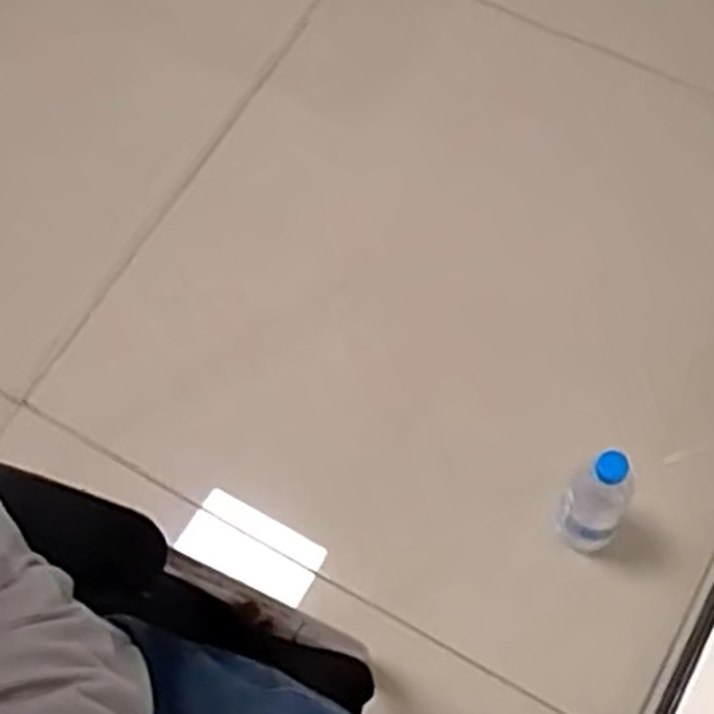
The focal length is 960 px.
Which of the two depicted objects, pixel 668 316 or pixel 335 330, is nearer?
pixel 668 316

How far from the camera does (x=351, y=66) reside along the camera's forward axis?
1.444 m

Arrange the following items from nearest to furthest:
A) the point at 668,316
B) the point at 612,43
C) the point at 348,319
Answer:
the point at 612,43
the point at 668,316
the point at 348,319

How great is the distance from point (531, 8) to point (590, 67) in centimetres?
11.9

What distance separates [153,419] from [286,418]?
249 mm

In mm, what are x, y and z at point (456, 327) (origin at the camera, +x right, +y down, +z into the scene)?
(180, -53, 1725)

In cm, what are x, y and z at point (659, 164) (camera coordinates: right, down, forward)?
(45.8, -29.1, 144.4)

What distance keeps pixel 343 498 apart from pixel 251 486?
7.09 inches

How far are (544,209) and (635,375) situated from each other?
0.335 m

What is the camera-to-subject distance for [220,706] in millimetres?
483

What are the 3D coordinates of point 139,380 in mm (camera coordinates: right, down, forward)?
(-400, 43, 1803)

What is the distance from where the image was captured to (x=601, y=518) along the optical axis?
992 millimetres

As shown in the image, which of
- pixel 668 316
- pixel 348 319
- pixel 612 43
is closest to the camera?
pixel 612 43

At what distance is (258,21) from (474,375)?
2.409ft

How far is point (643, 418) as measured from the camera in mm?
1665

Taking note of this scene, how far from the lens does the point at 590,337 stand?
1.647 m

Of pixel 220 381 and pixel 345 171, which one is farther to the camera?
pixel 220 381

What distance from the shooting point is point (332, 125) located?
1538mm

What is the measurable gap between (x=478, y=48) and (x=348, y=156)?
0.941 ft

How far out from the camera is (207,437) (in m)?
1.814

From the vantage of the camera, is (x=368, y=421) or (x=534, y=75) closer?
(x=534, y=75)

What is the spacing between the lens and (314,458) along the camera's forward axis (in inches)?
70.91

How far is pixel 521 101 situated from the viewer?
4.821 feet
